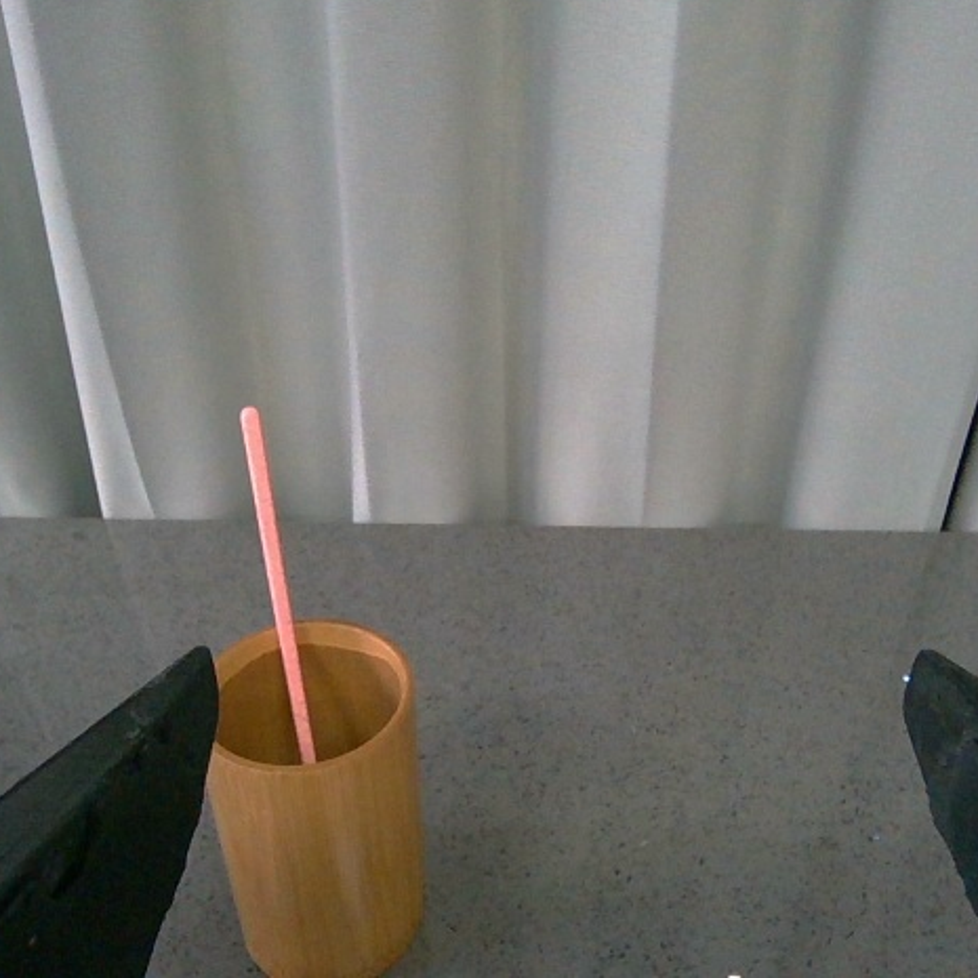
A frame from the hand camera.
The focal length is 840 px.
[request] Left/right offset of the cup with respect to the end effector, in inches?
[reply] Maybe 2.4 inches left.
[request] Along the line the hand is pointing, how far ahead of the fingertips does the cup lie, in inches?
[reply] The cup: 4.5 inches.
